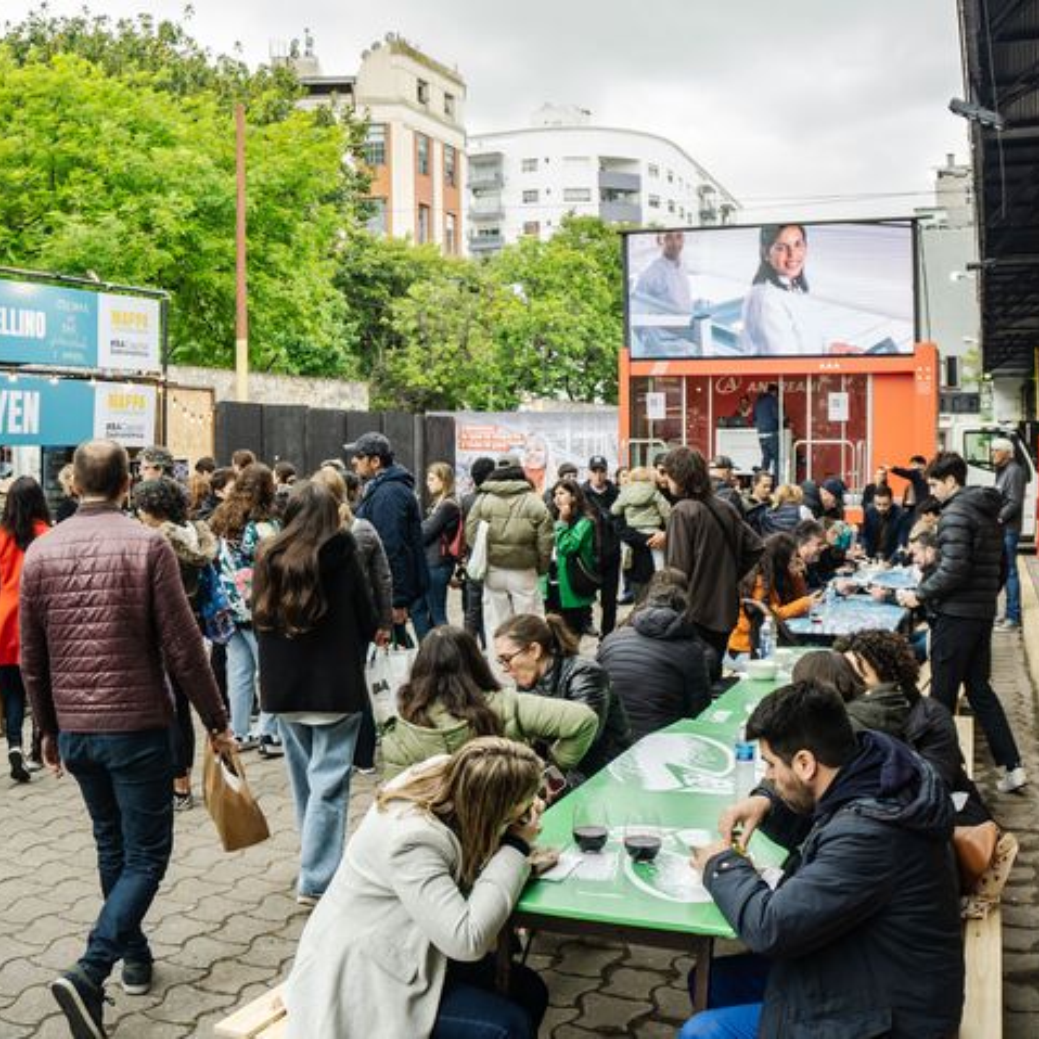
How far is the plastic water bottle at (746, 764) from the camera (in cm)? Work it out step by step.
Endpoints: (747, 740), (747, 794)
True size ≈ 20.0 cm
Size in pixels = 794 − 740 = 54 px
Focal length ≈ 1300 px
Depth = focal length × true size / size in pixels = 1300 × 20.0 / 54 = 481.5 cm
